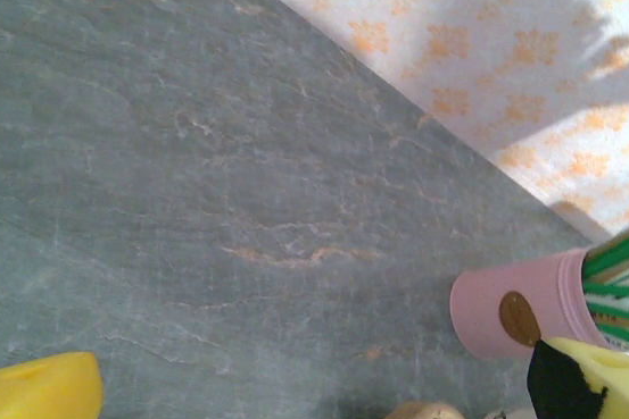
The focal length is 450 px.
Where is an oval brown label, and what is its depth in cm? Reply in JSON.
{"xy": [519, 320], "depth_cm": 45.2}
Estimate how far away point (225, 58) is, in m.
0.468
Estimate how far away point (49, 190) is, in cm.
33.8
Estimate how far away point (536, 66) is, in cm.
52.3
